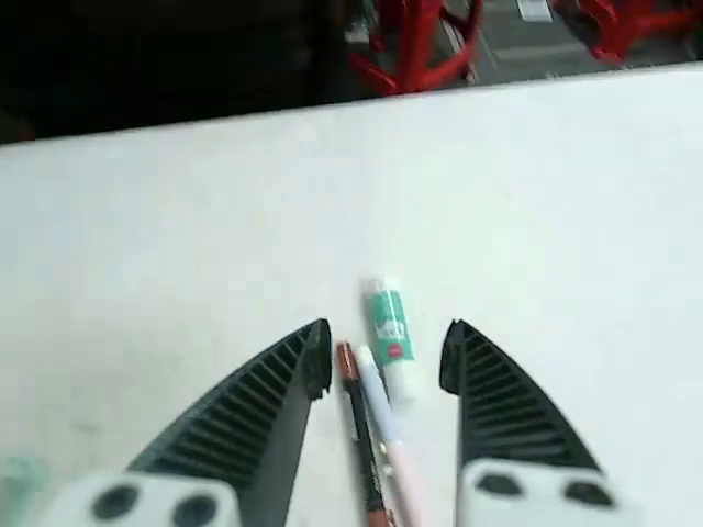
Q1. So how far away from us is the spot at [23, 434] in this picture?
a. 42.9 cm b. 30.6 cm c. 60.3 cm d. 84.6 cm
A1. b.

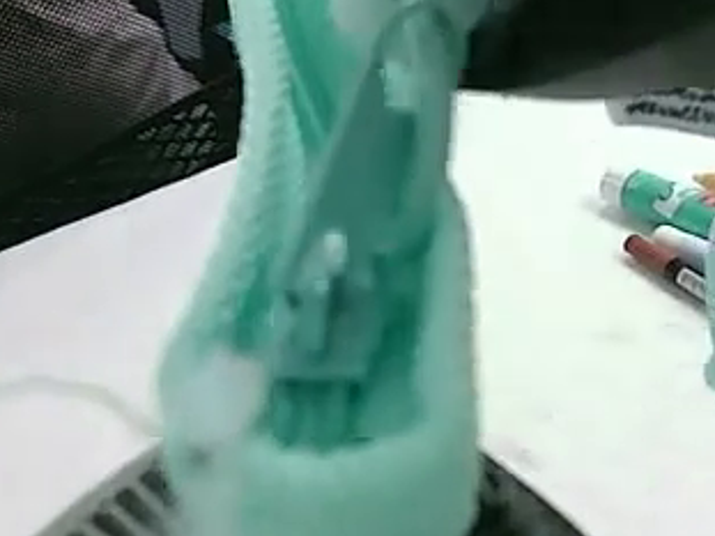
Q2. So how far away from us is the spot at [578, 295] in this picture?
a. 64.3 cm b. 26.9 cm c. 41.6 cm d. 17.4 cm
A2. c.

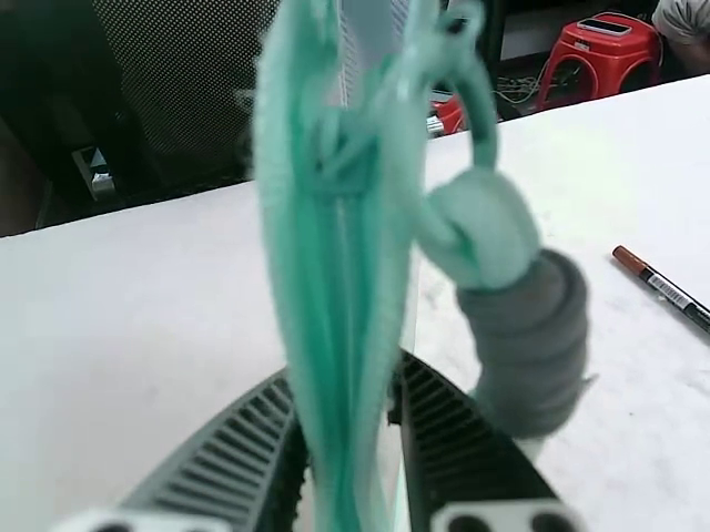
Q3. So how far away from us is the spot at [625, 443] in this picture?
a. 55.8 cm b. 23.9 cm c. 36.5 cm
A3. b.

